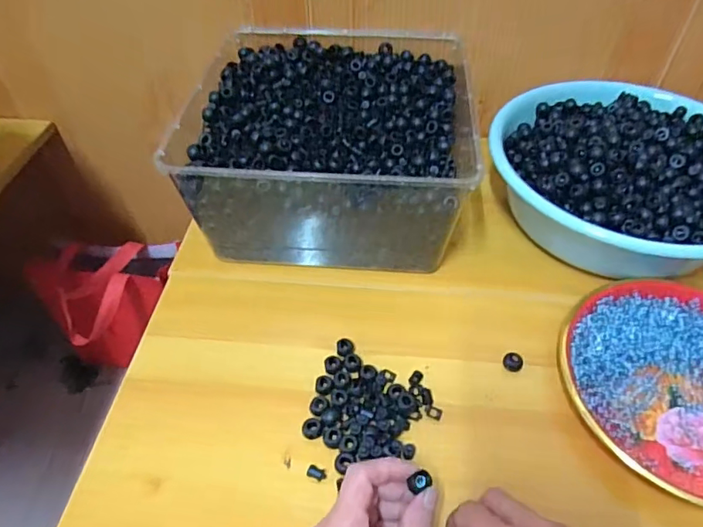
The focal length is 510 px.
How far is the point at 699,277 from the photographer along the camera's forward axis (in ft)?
1.828

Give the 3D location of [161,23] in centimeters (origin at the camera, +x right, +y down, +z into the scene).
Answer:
(-29.6, -37.3, 79.0)

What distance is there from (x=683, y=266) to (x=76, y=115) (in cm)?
85.4

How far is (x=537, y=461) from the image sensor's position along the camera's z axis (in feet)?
1.378

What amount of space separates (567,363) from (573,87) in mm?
354

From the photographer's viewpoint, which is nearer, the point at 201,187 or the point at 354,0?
the point at 201,187

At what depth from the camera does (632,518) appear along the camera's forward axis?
37.8 centimetres

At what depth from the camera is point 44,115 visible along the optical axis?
770mm

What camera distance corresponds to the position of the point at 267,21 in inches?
24.50

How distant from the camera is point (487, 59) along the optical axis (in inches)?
25.86

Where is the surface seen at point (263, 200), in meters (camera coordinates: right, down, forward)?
(-0.086, -0.061, 0.492)

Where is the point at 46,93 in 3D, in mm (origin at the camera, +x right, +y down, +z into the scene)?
(-453, -253, 756)

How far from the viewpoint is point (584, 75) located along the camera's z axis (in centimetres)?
64.9

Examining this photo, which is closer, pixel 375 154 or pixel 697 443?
pixel 697 443

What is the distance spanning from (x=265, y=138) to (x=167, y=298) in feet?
0.653

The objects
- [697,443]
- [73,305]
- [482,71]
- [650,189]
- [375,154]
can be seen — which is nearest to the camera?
[697,443]

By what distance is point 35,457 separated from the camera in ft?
3.169

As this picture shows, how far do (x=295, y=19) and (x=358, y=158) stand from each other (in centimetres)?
19.5

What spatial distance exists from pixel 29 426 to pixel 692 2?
1232mm

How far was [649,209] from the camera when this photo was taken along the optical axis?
1.607ft

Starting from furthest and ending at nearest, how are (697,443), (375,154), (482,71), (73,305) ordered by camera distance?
1. (73,305)
2. (482,71)
3. (375,154)
4. (697,443)

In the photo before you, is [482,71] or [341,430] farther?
[482,71]

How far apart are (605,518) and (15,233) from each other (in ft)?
3.211
